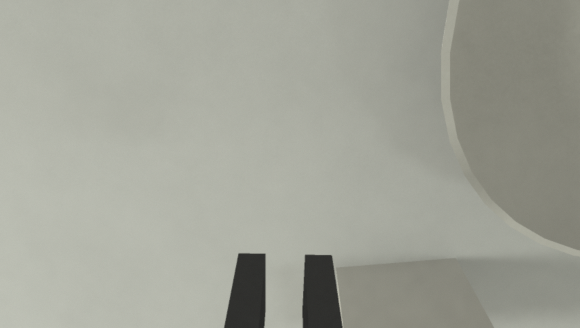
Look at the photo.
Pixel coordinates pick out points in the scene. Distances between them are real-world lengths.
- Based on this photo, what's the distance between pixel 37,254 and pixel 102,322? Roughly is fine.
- 64 millimeters
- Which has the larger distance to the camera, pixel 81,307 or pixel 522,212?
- pixel 81,307
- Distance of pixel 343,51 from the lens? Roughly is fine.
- 193 millimeters
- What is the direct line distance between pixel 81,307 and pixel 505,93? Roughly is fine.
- 284 millimeters
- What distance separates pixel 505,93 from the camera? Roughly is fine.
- 190 millimeters
